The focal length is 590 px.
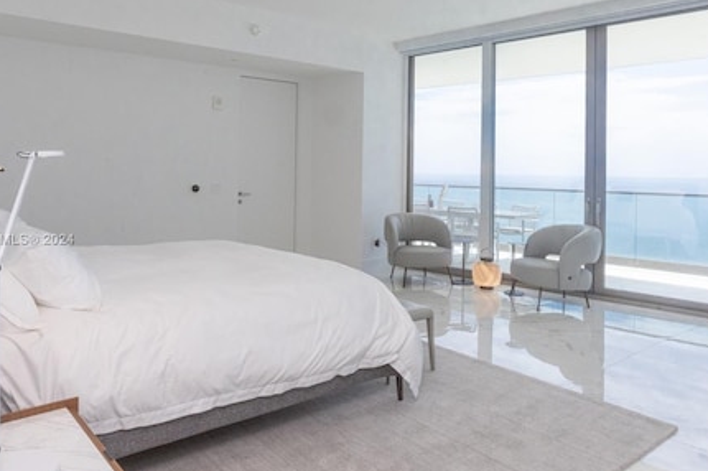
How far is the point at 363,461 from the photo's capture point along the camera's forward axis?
246 centimetres

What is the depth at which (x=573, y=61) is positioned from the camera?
5.66 metres

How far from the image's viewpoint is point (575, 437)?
8.67 feet

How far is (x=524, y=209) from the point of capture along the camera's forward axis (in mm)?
6149

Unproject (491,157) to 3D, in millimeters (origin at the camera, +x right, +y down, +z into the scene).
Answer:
(1479, -839, 6299)

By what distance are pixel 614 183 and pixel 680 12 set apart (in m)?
1.54

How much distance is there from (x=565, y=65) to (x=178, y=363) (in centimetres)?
491

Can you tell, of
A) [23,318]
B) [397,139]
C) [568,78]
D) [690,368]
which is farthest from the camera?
[397,139]

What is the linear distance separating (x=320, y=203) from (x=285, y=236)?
0.57 metres

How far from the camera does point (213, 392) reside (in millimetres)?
2387

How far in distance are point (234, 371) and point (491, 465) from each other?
1.12 meters

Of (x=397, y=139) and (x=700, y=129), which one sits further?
(x=397, y=139)

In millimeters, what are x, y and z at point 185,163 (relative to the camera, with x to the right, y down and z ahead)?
(-1657, -707, 5991)

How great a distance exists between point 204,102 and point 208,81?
0.22 m

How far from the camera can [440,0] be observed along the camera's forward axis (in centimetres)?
518

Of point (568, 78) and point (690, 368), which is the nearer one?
point (690, 368)

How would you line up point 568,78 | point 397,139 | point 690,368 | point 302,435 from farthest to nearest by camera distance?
point 397,139 → point 568,78 → point 690,368 → point 302,435

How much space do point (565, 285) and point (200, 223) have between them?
11.8 ft

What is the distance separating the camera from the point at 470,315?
5.03 meters

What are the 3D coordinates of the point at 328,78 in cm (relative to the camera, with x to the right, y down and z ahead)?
(-29, -181, 691)

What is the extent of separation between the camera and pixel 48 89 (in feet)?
17.1

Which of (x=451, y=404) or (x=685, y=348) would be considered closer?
(x=451, y=404)

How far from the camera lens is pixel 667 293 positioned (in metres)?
5.13
